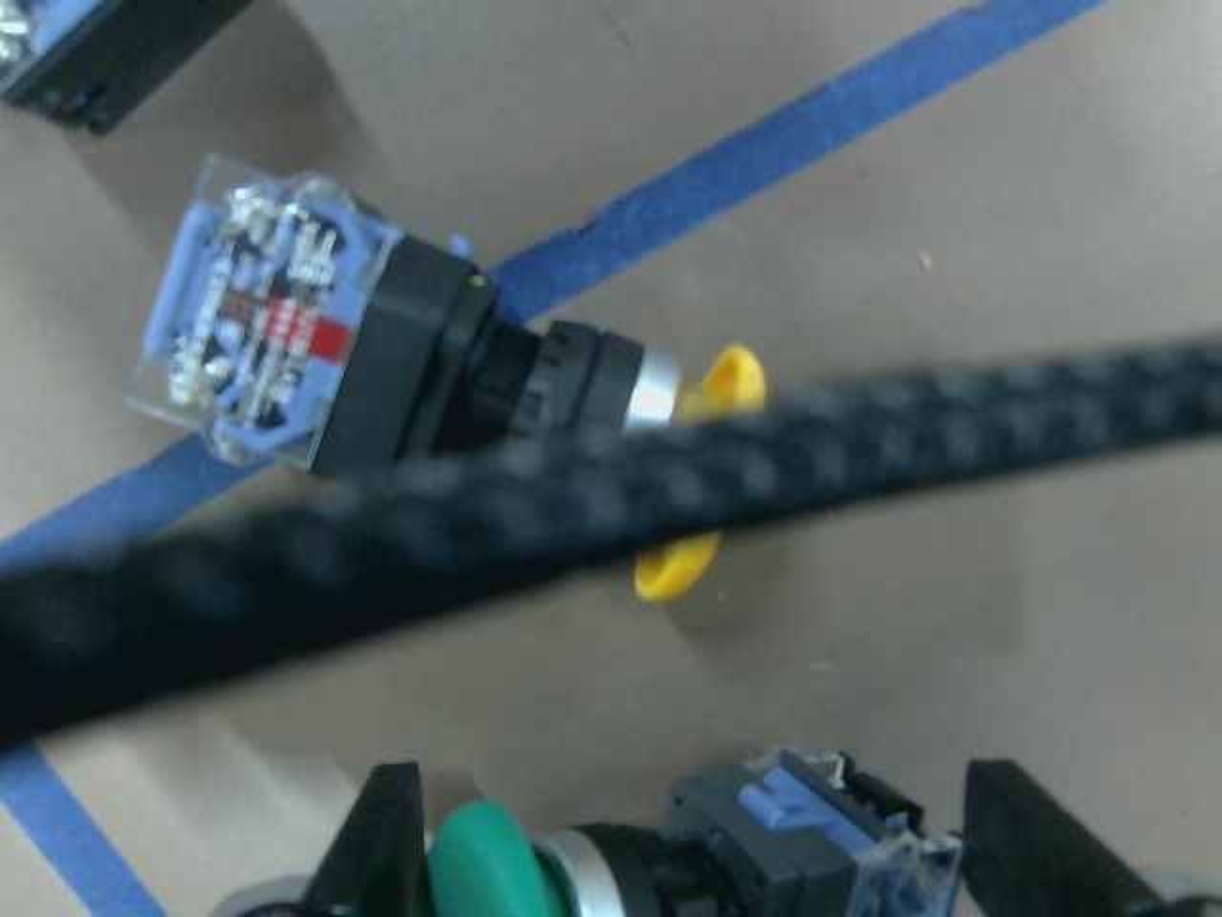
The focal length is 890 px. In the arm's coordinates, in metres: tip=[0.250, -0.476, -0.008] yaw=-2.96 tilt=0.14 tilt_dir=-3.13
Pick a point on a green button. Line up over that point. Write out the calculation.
Green button: at (573, 870)
Spot straight below the gripper: (685, 779)
Gap right in the picture: about -0.023 m
Gap up in the picture: about 0.008 m, after correcting for the viewing angle (in raw pixels, the point is below the landing spot)
Picture right, in the arm's axes = (cos(yaw), sin(yaw)) = (cos(-2.96), sin(-2.96)) = (-0.984, -0.181)
Picture up, in the arm's axes = (-sin(yaw), cos(yaw)) = (0.181, -0.984)
Move = gap right * picture right + gap up * picture up = -0.023 * (-0.984, -0.181) + 0.008 * (0.181, -0.984) = (0.024, -0.004) m
Target = tip + move = (0.250, -0.476) + (0.024, -0.004) = (0.274, -0.480) m
Distance to move = sqrt(0.024^2 + (-0.004)^2) = 0.024 m
Lined up before the move (within 0.02 m)? 0.024 >= 0.02, so no
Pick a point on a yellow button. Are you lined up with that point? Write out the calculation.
Yellow button: at (363, 363)
Spot straight below the gripper: (685, 779)
Gap right in the picture: about -0.047 m
Gap up in the picture: about 0.077 m
Picture right, in the arm's axes = (cos(yaw), sin(yaw)) = (cos(-2.96), sin(-2.96)) = (-0.984, -0.181)
Picture up, in the arm's axes = (-sin(yaw), cos(yaw)) = (0.181, -0.984)
Move = gap right * picture right + gap up * picture up = -0.047 * (-0.984, -0.181) + 0.077 * (0.181, -0.984) = (0.060, -0.067) m
Target = tip + move = (0.250, -0.476) + (0.060, -0.067) = (0.310, -0.543) m
Distance to move = sqrt(0.060^2 + (-0.067)^2) = 0.090 m
Lined up (within 0.02 m)? 0.090 >= 0.02, so no
